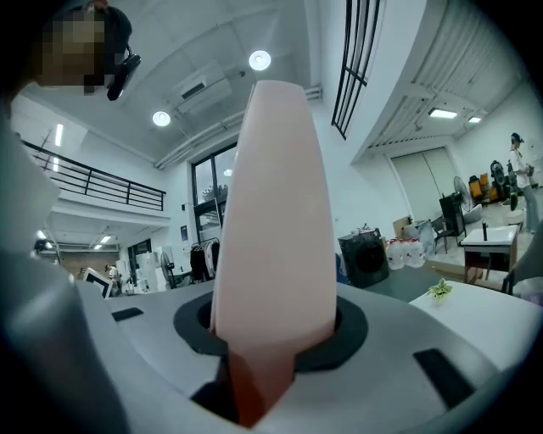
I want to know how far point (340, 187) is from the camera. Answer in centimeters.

275.8

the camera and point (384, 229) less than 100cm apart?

no

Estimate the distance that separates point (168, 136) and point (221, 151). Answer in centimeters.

234.9

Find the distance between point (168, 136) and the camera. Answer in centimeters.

365.5

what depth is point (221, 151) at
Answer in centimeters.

406.6

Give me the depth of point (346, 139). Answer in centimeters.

251.0

